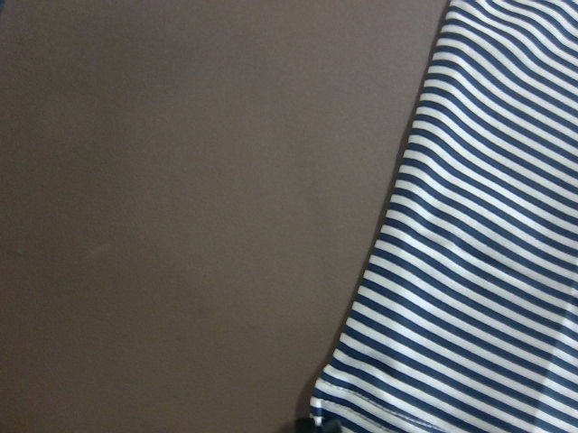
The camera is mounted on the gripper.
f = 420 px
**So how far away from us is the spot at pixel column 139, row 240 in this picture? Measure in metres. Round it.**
approximately 0.16m

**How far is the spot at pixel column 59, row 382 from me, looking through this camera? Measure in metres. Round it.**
approximately 0.15m

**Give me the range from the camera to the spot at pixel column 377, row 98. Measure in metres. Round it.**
approximately 0.17m

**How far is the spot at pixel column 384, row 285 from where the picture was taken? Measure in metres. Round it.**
approximately 0.16m

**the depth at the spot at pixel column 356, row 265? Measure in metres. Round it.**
approximately 0.16m

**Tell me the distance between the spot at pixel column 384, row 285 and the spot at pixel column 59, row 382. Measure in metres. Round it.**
approximately 0.12m

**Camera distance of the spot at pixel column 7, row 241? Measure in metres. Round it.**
approximately 0.15m

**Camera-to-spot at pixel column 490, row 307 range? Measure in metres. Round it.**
approximately 0.17m

